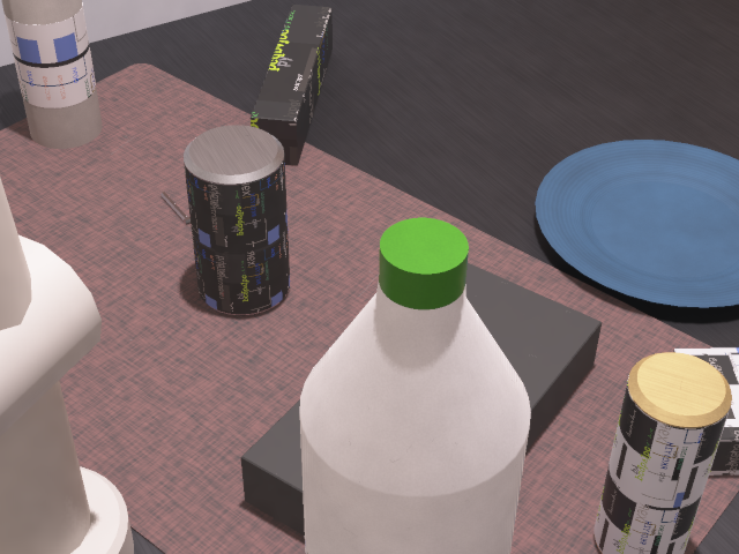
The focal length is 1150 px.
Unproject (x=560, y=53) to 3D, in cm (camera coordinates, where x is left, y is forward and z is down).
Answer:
(-18.4, 110.5, -21.6)

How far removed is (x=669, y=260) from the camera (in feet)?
2.828

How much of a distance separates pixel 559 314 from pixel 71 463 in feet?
1.088

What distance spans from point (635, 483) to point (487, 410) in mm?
230

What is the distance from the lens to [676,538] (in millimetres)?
630

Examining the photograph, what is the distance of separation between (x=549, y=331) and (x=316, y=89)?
0.379m

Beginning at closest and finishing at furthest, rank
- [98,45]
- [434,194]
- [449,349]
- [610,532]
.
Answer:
[449,349]
[610,532]
[434,194]
[98,45]

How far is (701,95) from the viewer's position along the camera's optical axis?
105.1cm

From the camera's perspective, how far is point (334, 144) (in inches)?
38.65

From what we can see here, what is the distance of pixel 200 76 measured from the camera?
41.81 inches

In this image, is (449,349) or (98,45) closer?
(449,349)

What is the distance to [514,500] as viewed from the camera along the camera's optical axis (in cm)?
44.4

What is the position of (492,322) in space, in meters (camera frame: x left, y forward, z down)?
(-0.081, 0.753, 0.030)

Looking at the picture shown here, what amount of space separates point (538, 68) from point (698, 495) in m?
0.566

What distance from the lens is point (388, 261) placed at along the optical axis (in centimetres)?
38.0

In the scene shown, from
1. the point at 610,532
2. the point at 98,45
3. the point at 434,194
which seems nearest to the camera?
the point at 610,532

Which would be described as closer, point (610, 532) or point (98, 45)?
point (610, 532)

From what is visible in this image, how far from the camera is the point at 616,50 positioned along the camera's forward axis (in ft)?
3.647

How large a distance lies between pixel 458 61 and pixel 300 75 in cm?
18.5

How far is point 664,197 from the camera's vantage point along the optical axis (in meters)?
0.921

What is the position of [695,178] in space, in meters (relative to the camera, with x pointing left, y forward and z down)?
(-0.268, 0.936, -0.081)

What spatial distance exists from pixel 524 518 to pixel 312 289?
0.806 ft
